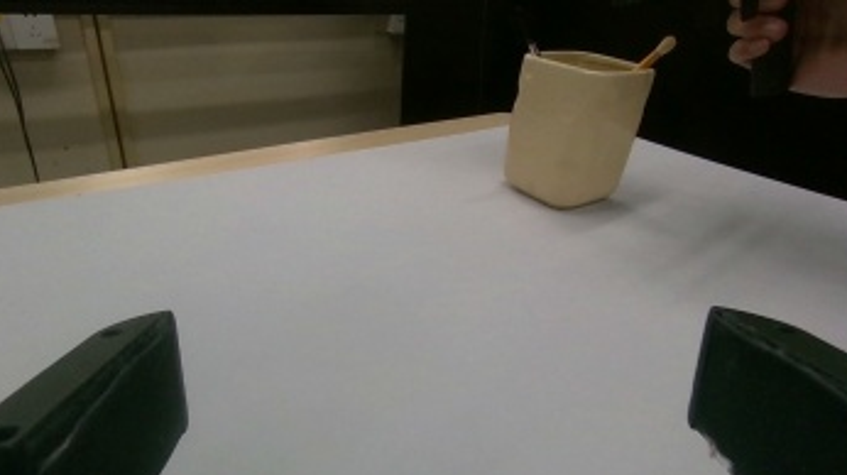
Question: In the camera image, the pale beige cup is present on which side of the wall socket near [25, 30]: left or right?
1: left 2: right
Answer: 2

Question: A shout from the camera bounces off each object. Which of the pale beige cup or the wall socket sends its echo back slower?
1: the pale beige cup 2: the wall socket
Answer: 2

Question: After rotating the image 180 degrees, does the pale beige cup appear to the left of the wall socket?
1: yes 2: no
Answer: 1

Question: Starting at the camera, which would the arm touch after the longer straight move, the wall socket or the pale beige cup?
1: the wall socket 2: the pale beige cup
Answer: 1

